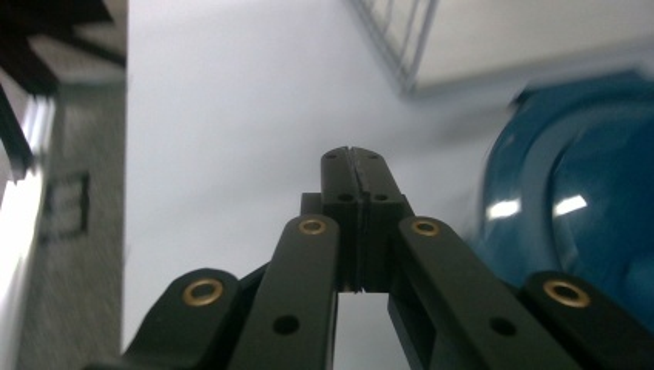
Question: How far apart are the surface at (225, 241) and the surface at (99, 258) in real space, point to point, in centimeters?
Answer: 86.6

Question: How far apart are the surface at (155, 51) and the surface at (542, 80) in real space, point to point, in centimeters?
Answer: 26.8

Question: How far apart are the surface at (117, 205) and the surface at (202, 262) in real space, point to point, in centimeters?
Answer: 91.0

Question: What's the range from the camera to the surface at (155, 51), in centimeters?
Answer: 23.6

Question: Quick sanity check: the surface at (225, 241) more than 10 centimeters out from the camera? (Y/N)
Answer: Y

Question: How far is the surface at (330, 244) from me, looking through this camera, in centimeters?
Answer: 7.3

